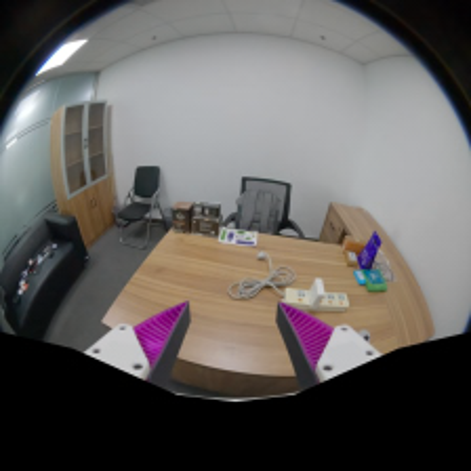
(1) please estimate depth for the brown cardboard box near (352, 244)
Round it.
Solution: 86 cm.
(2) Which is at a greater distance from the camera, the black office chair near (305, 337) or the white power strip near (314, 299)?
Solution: The white power strip.
